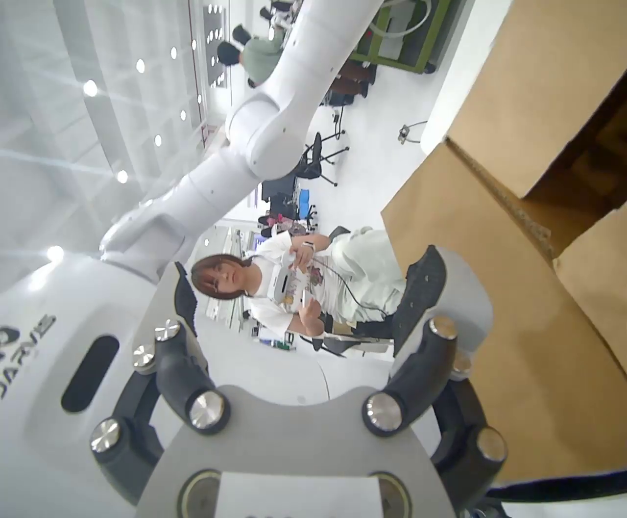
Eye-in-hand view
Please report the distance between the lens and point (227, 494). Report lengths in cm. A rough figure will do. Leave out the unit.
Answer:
4
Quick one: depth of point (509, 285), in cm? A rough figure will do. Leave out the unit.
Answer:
16
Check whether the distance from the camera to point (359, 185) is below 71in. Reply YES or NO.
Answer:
NO
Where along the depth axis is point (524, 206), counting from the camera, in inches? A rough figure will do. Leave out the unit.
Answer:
6
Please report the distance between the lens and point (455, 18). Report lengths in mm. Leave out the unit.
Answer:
1119
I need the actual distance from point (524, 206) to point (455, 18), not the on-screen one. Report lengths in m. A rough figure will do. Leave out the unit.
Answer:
1.69
